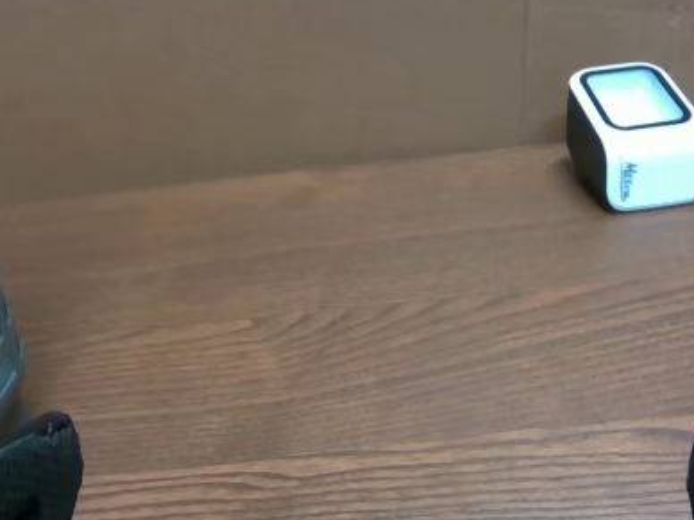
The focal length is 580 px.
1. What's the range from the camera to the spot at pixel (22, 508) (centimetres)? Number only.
8.0
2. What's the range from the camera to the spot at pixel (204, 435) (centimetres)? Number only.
32.8
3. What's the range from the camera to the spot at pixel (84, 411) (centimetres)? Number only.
35.6
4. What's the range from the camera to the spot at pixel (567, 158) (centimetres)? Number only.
57.0
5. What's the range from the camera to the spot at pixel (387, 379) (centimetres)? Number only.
34.5
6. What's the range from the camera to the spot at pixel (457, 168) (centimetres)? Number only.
57.9
